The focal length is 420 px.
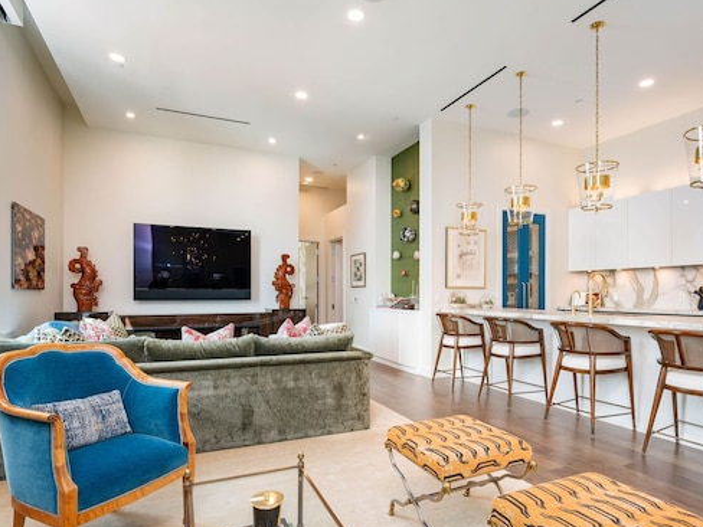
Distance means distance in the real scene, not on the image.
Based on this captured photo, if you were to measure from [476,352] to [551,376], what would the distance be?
1.17m

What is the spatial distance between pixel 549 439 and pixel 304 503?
88.2 inches

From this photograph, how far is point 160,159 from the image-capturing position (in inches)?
265

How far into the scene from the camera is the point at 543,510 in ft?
4.23

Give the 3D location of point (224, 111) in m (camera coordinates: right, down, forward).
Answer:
(-1.64, -1.95, 5.64)

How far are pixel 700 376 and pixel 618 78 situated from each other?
11.4 feet

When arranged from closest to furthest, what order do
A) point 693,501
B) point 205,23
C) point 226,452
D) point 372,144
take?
point 693,501 < point 226,452 < point 205,23 < point 372,144

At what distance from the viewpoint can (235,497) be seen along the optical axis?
1.63m

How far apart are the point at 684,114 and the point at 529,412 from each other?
4650 millimetres

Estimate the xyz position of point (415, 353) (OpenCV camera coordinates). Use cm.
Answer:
(89, 126, 567)

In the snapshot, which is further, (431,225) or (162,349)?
(431,225)

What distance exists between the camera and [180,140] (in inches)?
269

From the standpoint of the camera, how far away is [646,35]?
12.5 feet

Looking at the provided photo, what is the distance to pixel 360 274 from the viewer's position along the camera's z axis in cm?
766

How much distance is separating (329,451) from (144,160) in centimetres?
559

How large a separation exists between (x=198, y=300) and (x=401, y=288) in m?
3.28

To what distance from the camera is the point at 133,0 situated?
11.6 feet

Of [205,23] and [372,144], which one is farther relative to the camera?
[372,144]

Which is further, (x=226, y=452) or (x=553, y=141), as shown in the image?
(x=553, y=141)

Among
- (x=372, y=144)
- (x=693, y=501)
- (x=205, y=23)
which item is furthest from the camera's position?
(x=372, y=144)

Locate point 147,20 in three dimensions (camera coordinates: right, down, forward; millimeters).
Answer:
(-1725, -2048, 3776)

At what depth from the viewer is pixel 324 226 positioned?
955cm

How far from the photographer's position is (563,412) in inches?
148
